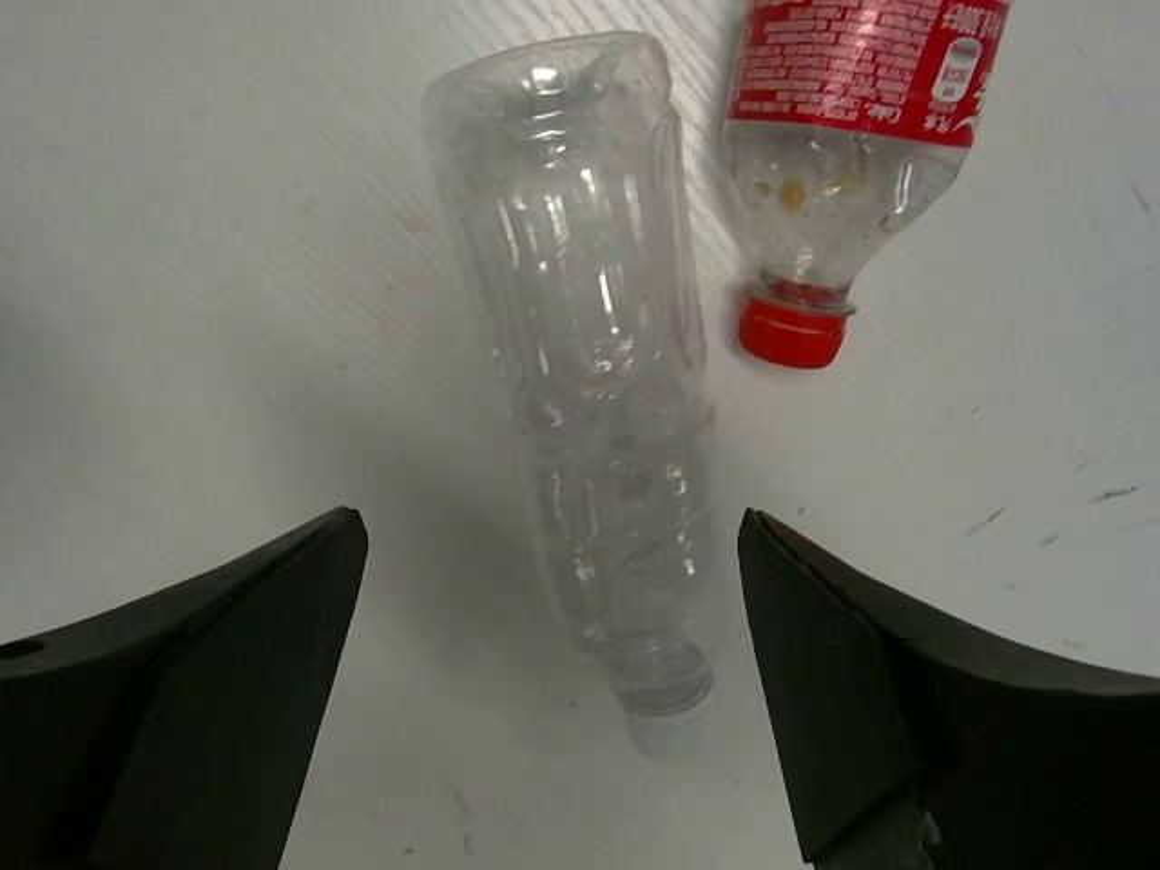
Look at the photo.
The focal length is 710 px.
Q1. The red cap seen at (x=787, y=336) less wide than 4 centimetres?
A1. yep

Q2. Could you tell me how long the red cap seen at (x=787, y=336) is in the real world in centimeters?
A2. 2.8 centimetres

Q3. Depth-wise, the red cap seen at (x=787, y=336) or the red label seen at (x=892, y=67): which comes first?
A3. the red label

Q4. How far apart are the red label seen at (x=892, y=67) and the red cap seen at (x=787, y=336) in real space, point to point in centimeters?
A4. 6.9 centimetres

